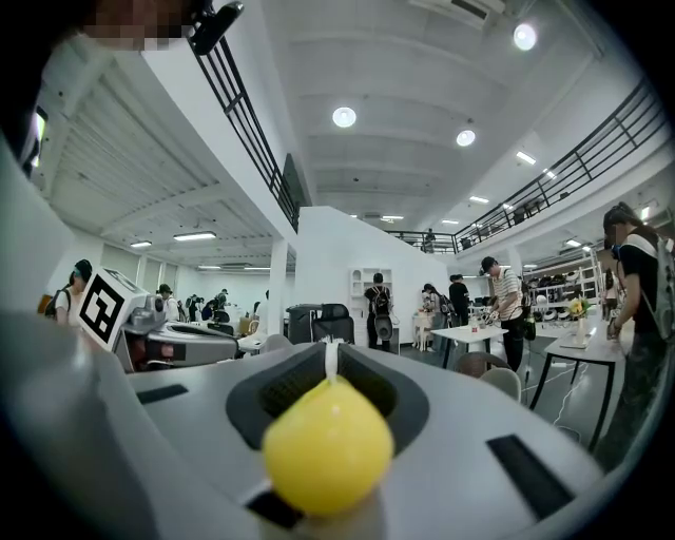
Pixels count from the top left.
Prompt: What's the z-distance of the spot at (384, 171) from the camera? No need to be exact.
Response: 5.3 m, roughly.

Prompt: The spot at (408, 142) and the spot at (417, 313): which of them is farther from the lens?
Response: The spot at (408, 142), it's more distant.

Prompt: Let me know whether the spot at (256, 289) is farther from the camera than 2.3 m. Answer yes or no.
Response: Yes.

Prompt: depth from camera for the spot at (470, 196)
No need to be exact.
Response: Somewhere near 4.5 m.

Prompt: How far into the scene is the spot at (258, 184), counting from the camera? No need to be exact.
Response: Maybe 2.0 m.

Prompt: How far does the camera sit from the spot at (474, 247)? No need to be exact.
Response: Its depth is about 4.0 m.

